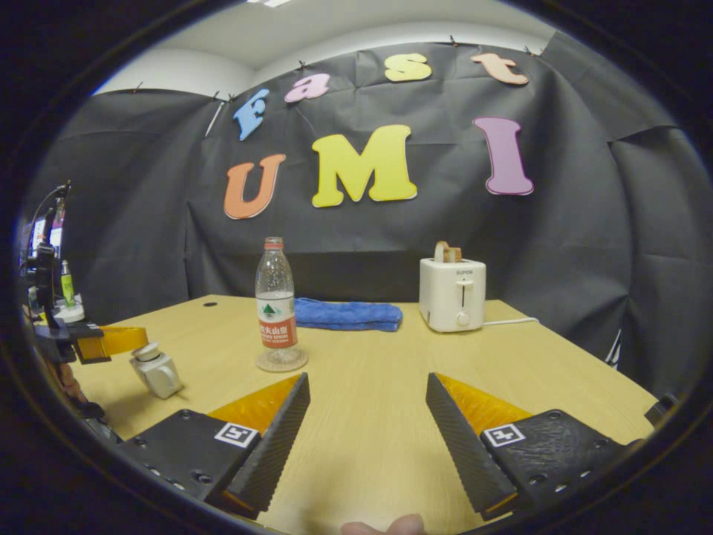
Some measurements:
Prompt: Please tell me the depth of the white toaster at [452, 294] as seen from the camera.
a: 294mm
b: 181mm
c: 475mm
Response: c

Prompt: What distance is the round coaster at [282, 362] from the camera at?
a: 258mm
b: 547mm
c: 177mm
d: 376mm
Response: d

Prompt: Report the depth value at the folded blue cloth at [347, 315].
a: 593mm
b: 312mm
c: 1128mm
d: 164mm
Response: a

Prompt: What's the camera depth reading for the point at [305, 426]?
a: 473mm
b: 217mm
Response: b

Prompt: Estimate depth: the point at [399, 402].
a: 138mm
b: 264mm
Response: b

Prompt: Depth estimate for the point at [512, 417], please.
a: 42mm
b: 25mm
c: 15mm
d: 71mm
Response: d

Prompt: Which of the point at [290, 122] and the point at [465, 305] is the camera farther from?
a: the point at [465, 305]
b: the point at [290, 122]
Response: b

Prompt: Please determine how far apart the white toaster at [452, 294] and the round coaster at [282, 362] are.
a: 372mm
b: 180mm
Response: a

